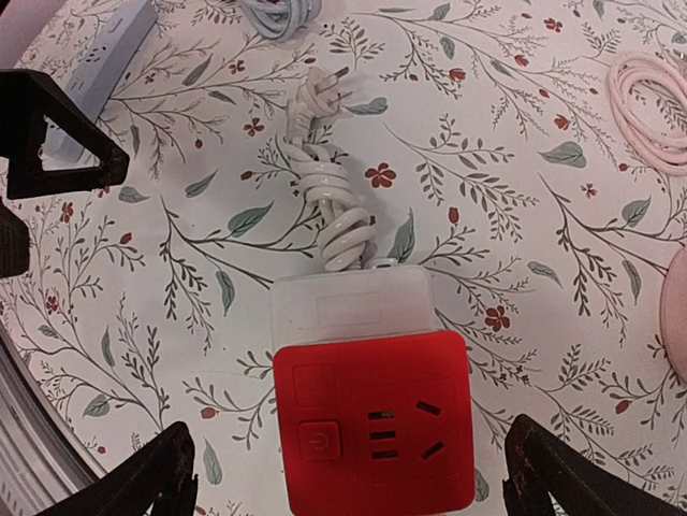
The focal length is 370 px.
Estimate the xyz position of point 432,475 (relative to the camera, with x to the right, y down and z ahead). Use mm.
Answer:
(26, 66, 94)

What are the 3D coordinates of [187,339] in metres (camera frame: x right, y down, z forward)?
(-0.096, 0.050, 0.206)

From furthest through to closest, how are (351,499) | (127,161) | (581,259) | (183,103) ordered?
(183,103) > (581,259) > (127,161) > (351,499)

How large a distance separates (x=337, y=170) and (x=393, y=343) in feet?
0.364

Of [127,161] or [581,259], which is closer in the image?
[127,161]

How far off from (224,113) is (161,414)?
0.207 meters

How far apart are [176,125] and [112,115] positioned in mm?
82

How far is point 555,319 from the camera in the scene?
179mm

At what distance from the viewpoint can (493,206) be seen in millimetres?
197

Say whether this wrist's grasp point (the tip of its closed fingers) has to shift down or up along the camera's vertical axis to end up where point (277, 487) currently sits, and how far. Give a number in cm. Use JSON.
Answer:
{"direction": "down", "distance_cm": 8.0}

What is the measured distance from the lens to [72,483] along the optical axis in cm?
19.4

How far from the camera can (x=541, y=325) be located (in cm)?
18.0

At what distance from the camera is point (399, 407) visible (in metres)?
0.100

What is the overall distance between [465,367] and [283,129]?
0.610 feet

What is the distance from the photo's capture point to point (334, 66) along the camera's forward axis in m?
0.232

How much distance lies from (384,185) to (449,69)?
3.90 inches

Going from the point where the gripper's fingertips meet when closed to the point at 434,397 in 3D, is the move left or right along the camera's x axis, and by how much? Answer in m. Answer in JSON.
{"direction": "right", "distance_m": 0.025}

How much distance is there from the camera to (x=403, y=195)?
0.206 meters

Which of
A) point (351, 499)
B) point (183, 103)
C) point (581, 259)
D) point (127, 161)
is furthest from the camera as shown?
point (183, 103)

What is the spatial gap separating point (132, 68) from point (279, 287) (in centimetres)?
26.6

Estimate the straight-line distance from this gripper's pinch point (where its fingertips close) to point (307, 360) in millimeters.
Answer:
28

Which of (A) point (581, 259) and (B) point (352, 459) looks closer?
(B) point (352, 459)

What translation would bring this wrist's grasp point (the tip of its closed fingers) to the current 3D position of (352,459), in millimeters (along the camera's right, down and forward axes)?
(1, 8, 5)

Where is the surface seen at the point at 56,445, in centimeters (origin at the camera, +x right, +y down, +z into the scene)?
(-23.2, 15.2, 20.3)

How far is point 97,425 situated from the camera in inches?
7.94

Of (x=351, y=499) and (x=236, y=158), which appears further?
(x=236, y=158)

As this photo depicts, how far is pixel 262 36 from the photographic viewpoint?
24.8 cm
